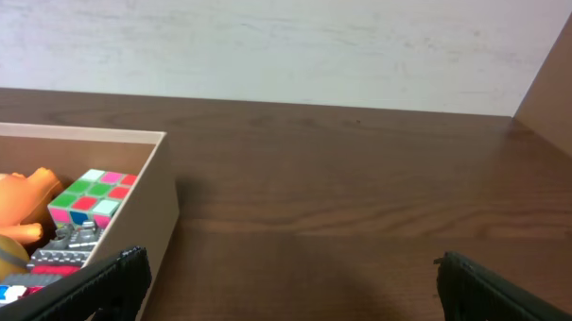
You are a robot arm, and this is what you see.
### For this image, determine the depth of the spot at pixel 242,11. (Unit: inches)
Somewhere near 20.3 inches.

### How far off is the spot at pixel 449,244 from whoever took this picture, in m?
It's roughly 0.318 metres from the lens.

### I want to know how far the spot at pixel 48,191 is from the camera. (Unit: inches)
It's roughly 10.3 inches from the lens.

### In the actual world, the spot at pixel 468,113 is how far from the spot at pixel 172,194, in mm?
Just about 600 millimetres.

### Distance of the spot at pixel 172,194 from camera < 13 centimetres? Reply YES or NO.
NO

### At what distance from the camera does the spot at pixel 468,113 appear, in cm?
It's about 62.6 centimetres away.

